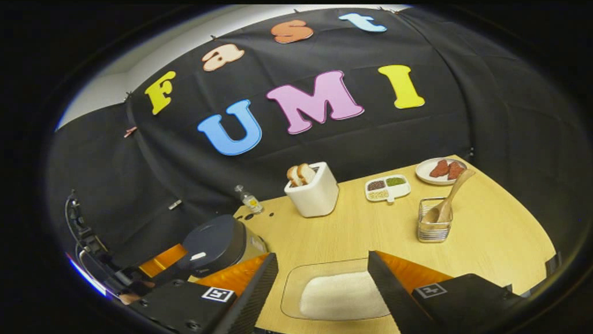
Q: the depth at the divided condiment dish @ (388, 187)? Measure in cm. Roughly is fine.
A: Looks like 56 centimeters.
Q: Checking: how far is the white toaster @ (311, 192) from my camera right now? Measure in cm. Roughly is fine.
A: Close to 56 centimeters.
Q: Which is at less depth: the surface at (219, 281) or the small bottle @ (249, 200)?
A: Closer: the surface at (219, 281)
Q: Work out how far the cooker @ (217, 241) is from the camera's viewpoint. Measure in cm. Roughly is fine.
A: 40 centimeters or so.
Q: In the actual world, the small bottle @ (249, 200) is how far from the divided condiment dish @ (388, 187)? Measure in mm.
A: Straight line: 611 millimeters.
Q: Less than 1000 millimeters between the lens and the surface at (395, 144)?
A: yes
